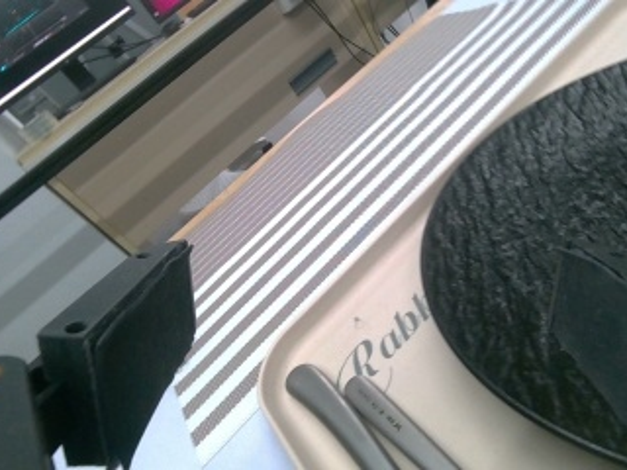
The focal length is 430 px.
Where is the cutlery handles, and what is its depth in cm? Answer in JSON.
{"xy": [351, 416], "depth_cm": 18.2}
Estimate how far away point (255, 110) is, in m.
1.485
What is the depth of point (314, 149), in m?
0.418
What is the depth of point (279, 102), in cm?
152.1
